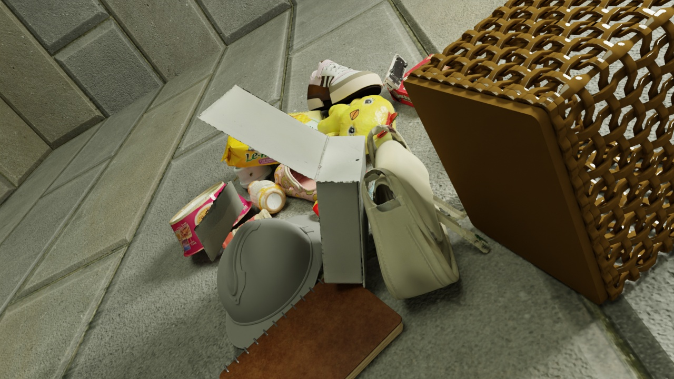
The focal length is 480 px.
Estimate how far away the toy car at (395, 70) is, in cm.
108.9
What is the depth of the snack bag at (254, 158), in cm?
110.6
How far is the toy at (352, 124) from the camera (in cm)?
97.9
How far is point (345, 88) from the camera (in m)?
1.07
